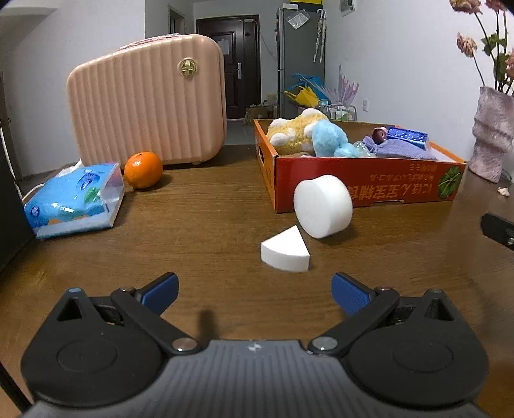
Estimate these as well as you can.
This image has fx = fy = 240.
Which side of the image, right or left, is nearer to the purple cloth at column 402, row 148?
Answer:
right
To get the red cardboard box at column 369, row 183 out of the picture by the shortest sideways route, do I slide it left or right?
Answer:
right
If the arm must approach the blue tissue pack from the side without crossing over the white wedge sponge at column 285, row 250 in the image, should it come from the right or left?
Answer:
left
